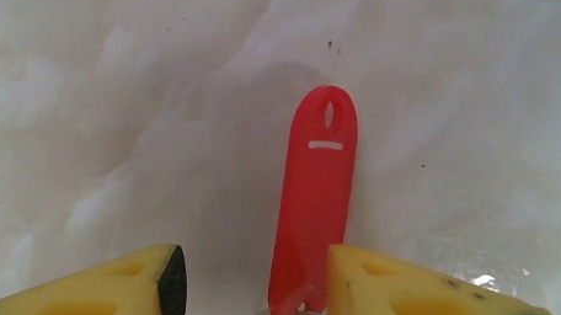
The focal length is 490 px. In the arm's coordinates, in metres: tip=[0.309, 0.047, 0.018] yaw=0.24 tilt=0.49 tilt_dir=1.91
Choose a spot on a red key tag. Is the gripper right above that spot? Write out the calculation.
Red key tag: pixel (322, 135)
Going straight down, the gripper lands at: (256, 250)
Gap right in the image: about 0.013 m
Gap up in the image: about 0.026 m
Image right, in the arm's axes = (cos(yaw), sin(yaw)) = (cos(0.24), sin(0.24)) = (0.971, 0.238)
Image up, in the arm's axes = (-sin(yaw), cos(yaw)) = (-0.238, 0.971)
Move = gap right * image right + gap up * image up = 0.013 * (0.971, 0.238) + 0.026 * (-0.238, 0.971) = (0.006, 0.028) m
Goal = tip + move = (0.309, 0.047) + (0.006, 0.028) = (0.315, 0.075) m
Length of the move = sqrt(0.006^2 + 0.028^2) = 0.029 m
Lined up (within 0.02 m)? 0.029 >= 0.02, so no
